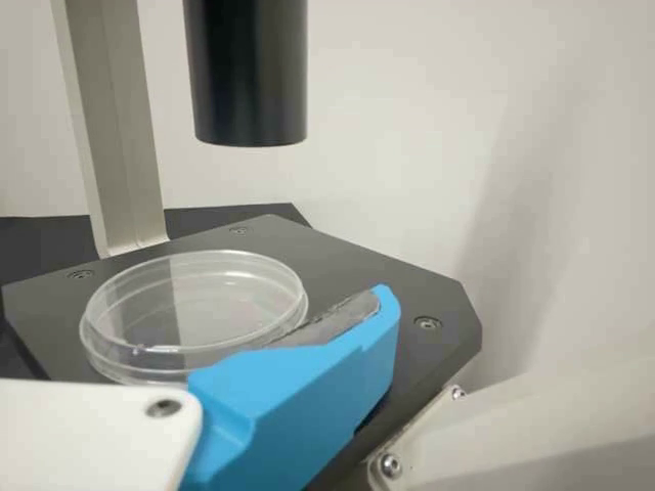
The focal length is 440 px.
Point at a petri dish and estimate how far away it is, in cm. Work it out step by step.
Pixel: (176, 312)
Edges: (88, 359), (283, 265)
Size in pixels = sqrt((283 - 88)^2 + (359 - 265)^2) = 216 px
Physical size: about 8.7 cm
Depth = focal length * physical size / size in pixels = 440 * 8.7 / 216 = 17.7 cm
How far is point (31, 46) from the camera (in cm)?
70.3
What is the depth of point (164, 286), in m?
0.21
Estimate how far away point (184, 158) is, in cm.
80.7
